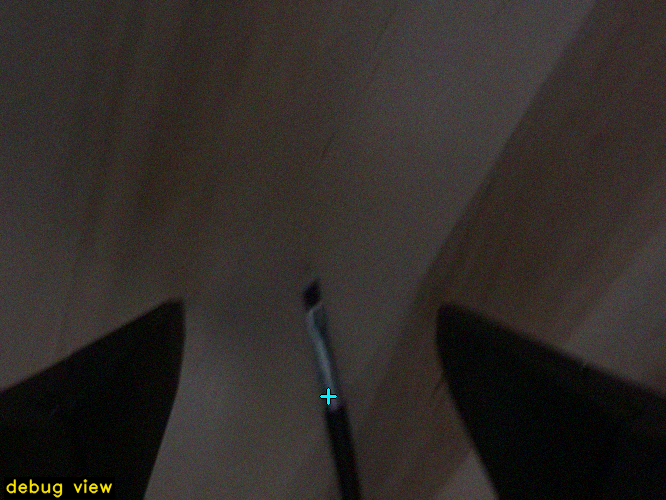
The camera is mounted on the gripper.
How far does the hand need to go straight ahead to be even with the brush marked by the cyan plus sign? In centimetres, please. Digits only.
0.5
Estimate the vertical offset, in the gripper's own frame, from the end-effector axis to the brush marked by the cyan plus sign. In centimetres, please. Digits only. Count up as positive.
-2.3
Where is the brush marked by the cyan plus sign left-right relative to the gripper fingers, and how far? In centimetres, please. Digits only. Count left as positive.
-0.5
